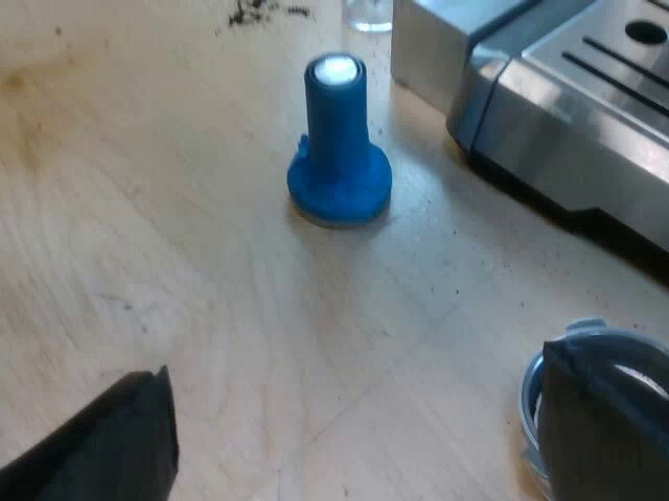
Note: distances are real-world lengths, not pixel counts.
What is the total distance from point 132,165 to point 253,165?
0.204 ft

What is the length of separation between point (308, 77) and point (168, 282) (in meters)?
0.11

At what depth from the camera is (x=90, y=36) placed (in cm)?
39.4

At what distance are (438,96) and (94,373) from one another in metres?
0.22

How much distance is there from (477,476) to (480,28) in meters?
0.20

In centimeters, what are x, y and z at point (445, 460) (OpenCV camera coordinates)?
(3.8, 7.4, 23.7)

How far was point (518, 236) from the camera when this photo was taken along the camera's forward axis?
298mm

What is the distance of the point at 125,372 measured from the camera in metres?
0.26

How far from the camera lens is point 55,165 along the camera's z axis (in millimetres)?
330

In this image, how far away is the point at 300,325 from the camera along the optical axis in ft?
0.89

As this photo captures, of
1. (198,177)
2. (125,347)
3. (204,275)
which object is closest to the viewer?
(125,347)

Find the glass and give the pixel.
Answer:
(369,14)

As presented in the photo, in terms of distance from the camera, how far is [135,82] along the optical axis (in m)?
0.37

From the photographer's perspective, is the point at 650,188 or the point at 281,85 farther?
the point at 281,85

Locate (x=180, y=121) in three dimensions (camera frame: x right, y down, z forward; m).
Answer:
(-0.089, -0.076, 0.348)

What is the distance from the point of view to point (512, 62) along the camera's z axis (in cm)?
28.2

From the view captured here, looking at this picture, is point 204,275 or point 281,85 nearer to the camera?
point 204,275

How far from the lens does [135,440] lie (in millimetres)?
92
